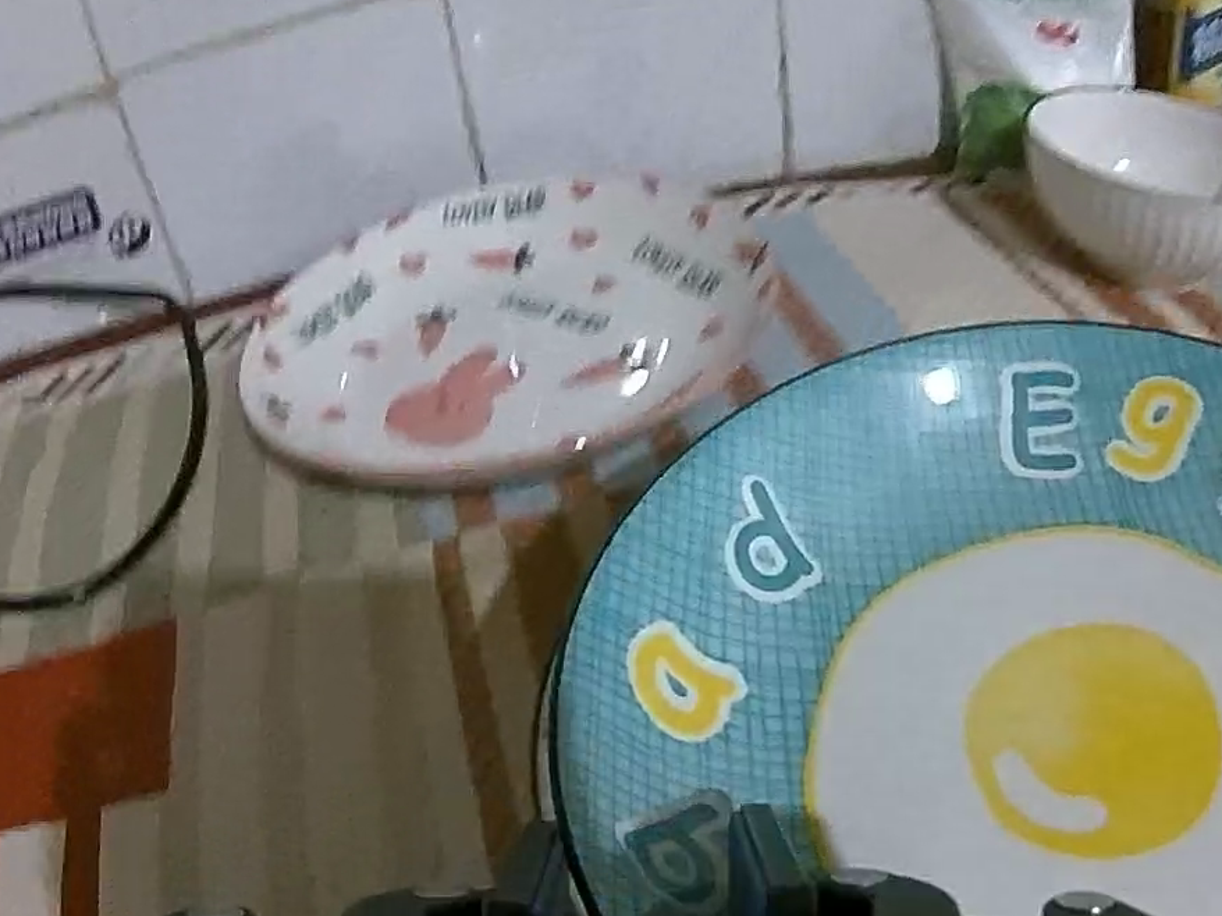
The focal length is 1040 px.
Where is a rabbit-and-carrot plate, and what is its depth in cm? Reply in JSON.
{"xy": [507, 351], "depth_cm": 38.7}
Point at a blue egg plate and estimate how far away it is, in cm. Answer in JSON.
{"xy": [1077, 699], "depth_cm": 18.7}
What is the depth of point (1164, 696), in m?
0.182
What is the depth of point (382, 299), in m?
0.416
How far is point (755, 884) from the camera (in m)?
0.122
